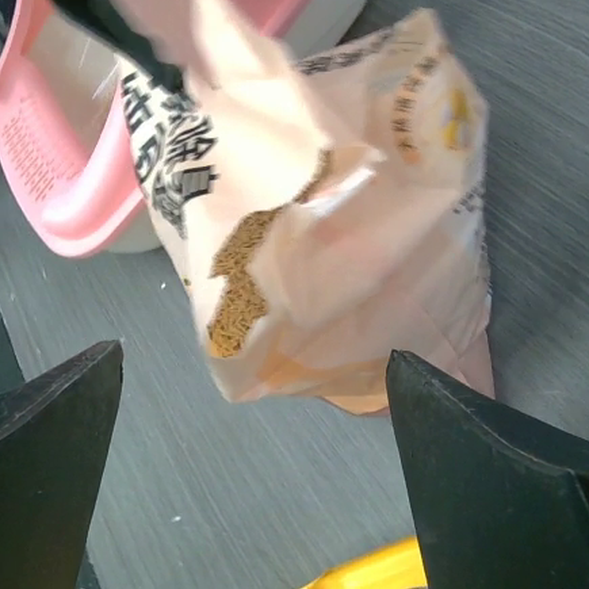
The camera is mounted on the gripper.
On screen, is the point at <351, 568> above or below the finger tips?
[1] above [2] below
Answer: 2
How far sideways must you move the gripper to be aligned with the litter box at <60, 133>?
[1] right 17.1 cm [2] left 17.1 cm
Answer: 2
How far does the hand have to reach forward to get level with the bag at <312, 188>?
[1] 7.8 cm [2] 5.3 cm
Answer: 2
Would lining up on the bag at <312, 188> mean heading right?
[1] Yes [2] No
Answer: 1
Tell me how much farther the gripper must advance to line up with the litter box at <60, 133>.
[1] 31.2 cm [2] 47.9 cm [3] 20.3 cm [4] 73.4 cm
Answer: 1
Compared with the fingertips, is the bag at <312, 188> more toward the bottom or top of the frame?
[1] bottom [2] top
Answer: 2
